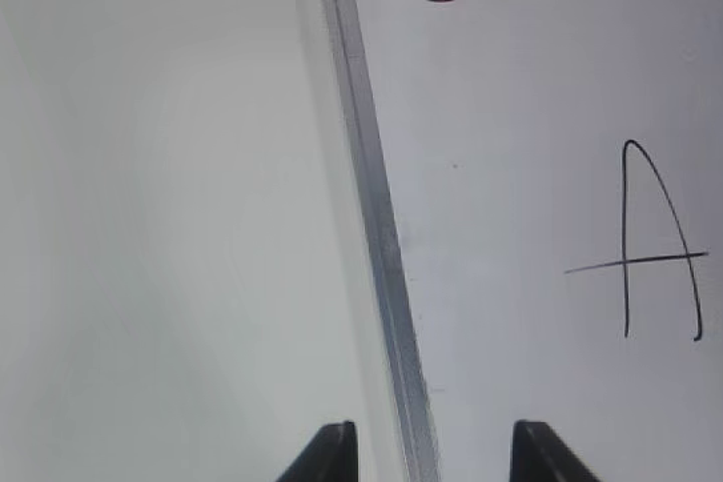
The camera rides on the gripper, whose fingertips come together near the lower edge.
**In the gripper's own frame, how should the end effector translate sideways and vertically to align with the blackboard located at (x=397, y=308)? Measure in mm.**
19 mm left, then 70 mm down

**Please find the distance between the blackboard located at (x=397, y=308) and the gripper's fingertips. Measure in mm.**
roughly 265 mm

